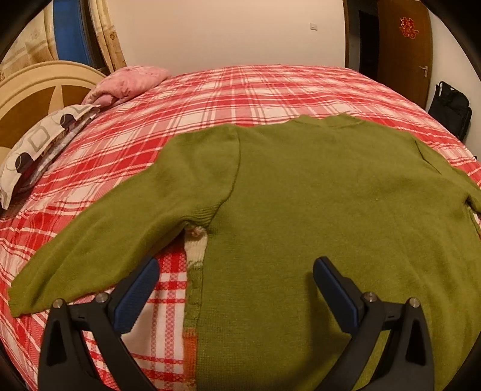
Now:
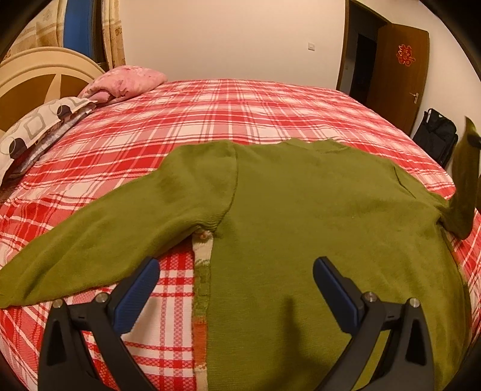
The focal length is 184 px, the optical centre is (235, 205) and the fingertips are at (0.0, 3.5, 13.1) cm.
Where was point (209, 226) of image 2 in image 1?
[200, 221]
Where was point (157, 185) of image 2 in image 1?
[153, 179]
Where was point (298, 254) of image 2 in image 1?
[314, 246]
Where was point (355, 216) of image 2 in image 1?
[379, 198]
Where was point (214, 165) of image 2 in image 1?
[214, 151]
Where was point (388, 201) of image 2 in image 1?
[413, 179]
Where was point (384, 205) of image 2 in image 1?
[409, 184]
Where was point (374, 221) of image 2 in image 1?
[400, 203]
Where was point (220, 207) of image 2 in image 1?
[217, 197]
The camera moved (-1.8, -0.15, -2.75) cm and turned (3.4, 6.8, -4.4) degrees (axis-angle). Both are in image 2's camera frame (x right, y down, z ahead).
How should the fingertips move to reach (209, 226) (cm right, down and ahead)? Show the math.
Same point in image 1: (200, 221)
Lens distortion: small
With the camera's turn undone = (200, 221) rotated by (-3.4, -6.8, 4.4) degrees = (175, 229)
Disparity in x = 175 - 209 = -34 px
Pixels from centre = 175 - 235 = -60 px
Depth = (focal length * move right - pixels from centre * move ahead) / disparity = (184 * (-1.8) - (-60) * (-2.75)) / (-34) = (-331.2 - 165) / (-34) = -496.2 / (-34) = 14.6 cm
Right of the camera = (x - centre x) * depth / focal length = (209 - 235) * 14.6 / 184 = -2.1 cm
Down from the camera = (y - centre y) * depth / focal length = (226 - 205) * 14.6 / 184 = 1.7 cm
From the fingertips = (right, down, depth) - fingertips = (-2.1, 1.7, 14.6) - (0.0, 3.5, 13.1) = (-2.1, -1.8, 1.5) cm
If I closed now, would that point be between the fingertips? no
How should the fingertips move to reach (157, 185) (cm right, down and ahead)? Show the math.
Same point in image 1: (153, 179)
Lens distortion: small
With the camera's turn undone = (153, 179) rotated by (-3.4, -6.8, 4.4) degrees = (128, 181)
Disparity in x = 128 - 157 = -29 px
Pixels from centre = 128 - 235 = -107 px
Depth = (focal length * move right - pixels from centre * move ahead) / disparity = (184 * (-1.8) - (-107) * (-2.75)) / (-29) = (-331.2 - 294.25) / (-29) = -625.45 / (-29) = 21.6 cm
Right of the camera ~ -9.8 cm
Down from the camera ~ -2.5 cm
From the fingertips = (right, down, depth) - fingertips = (-9.8, -2.5, 21.6) - (0.0, 3.5, 13.1) = (-9.8, -6.0, 8.5) cm
If I closed now, would that point be between the fingertips? no
